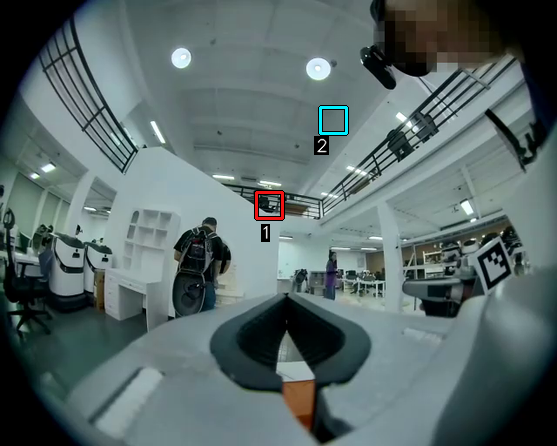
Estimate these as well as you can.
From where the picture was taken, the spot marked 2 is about 362 cm away.
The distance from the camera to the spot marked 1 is 464 cm.
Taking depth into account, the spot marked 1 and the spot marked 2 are 380 cm apart.
